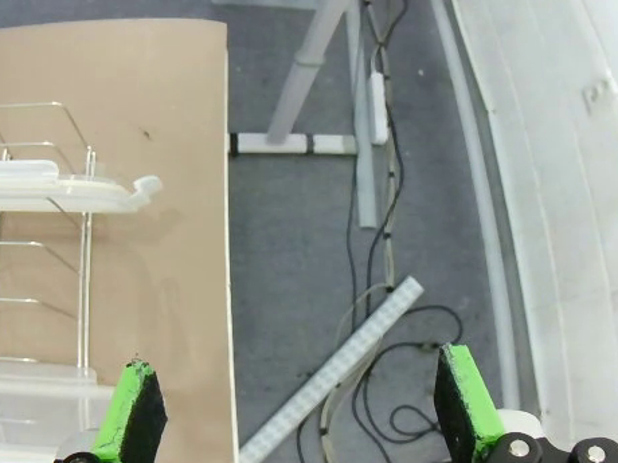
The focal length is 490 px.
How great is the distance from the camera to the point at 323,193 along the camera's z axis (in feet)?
4.772

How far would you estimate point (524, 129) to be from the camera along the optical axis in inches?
57.37

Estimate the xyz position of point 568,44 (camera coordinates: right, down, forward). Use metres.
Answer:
(0.752, -0.555, 1.211)

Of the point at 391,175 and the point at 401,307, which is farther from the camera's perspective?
the point at 391,175

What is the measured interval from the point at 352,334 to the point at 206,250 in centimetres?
99.9

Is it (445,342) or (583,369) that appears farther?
(445,342)

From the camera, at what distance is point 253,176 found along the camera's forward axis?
4.676 feet

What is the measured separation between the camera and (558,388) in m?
1.279

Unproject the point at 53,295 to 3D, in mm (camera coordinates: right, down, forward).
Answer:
(-214, 51, 367)

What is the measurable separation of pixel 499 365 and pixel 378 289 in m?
0.474

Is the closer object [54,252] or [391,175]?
[54,252]

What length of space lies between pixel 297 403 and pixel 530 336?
77.6 centimetres

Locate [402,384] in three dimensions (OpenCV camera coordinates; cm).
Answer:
(27.0, 43.9, 133.9)

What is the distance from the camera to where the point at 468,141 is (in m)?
1.643

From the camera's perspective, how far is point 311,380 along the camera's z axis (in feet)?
4.190

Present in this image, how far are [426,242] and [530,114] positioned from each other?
53.9 cm

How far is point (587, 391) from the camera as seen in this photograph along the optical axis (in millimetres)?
1157

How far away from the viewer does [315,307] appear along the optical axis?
135.1 centimetres

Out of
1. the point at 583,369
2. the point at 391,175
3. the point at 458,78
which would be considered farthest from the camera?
the point at 458,78

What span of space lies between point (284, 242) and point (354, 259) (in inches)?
8.27

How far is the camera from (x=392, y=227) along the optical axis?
1472mm

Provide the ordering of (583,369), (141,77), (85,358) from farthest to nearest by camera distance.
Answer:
(583,369)
(141,77)
(85,358)

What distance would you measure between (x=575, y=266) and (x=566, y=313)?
0.144 metres
